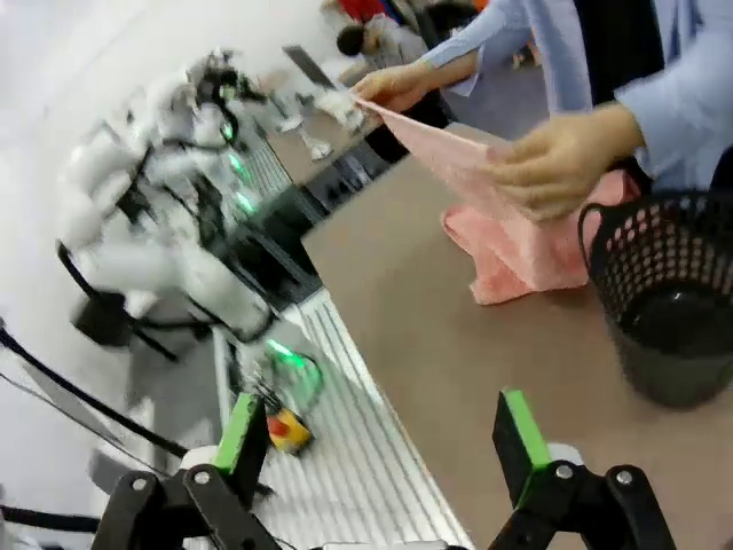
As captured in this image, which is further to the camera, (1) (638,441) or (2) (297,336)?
(2) (297,336)

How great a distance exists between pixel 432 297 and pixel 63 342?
304.7cm

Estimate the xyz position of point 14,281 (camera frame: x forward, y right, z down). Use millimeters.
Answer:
(2305, -2697, -18)

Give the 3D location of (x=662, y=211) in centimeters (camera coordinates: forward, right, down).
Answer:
(42.9, 37.3, -9.2)

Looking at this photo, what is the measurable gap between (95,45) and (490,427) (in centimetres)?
501.6

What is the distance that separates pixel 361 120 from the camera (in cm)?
198.6

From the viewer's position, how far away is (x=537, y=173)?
381 mm

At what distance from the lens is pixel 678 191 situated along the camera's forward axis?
0.40 metres

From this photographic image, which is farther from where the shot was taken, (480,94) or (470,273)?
(480,94)

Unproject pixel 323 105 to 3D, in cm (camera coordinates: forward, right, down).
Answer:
(250.1, -29.9, -115.0)

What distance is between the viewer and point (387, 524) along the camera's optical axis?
2.270 feet

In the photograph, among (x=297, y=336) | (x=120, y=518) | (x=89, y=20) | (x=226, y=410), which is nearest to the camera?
(x=120, y=518)

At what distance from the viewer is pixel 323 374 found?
3.383ft

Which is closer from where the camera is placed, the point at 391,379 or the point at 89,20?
the point at 391,379

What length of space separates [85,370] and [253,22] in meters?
3.84

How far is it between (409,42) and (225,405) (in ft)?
7.51

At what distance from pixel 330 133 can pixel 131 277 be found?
1612mm

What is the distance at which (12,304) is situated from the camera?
2174 millimetres

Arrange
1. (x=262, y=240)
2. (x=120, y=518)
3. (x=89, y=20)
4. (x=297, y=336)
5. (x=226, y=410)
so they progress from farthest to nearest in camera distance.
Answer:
(x=89, y=20)
(x=262, y=240)
(x=297, y=336)
(x=226, y=410)
(x=120, y=518)

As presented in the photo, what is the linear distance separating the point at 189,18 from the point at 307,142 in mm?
3005

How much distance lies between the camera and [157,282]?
2.771ft

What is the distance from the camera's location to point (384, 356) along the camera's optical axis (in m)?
0.77

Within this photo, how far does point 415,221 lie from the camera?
973 mm
